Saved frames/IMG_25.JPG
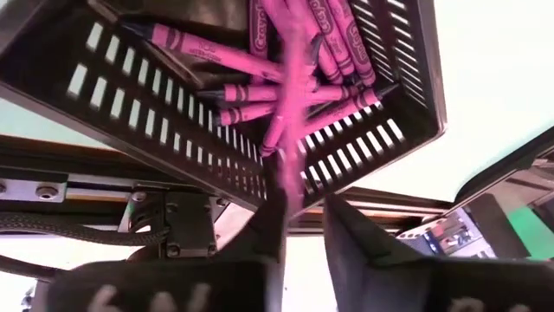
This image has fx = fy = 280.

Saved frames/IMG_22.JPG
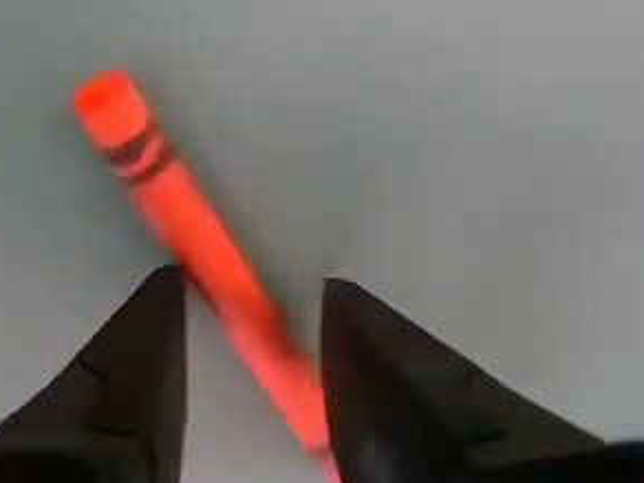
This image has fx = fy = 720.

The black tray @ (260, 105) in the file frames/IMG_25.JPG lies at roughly 16.8cm from the camera.
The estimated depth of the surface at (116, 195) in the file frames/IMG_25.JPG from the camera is 17.0cm.
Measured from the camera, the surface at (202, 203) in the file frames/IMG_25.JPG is 17.7cm away.
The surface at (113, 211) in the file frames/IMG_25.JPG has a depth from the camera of 17.4cm.
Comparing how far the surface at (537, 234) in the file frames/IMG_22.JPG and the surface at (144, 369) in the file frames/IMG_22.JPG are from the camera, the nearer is the surface at (144, 369) in the file frames/IMG_22.JPG.
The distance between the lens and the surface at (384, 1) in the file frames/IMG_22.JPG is 9.3cm.
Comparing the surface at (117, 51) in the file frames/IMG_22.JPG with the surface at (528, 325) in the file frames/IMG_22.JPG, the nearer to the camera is the surface at (117, 51) in the file frames/IMG_22.JPG.
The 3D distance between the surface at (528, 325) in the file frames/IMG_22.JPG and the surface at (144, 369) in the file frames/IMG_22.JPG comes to 6.9cm.
